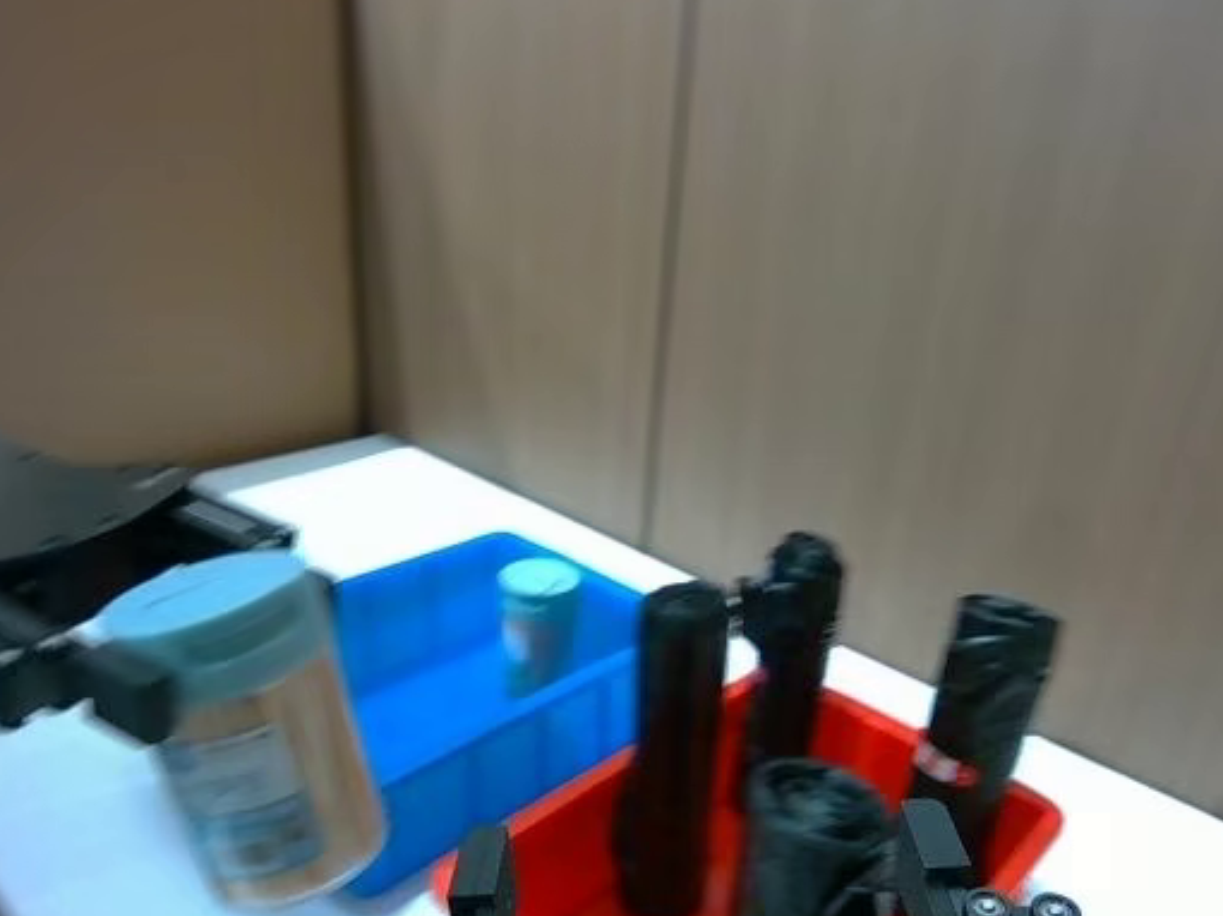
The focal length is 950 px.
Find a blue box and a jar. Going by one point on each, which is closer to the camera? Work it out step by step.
Blue box: pixel (466, 754), depth ~ 45.0 cm
Jar: pixel (264, 770), depth ~ 22.2 cm
Compare the depths: 22.2 < 45.0
Closer: jar
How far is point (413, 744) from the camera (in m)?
0.55
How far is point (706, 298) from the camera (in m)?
0.69
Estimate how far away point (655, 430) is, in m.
0.76
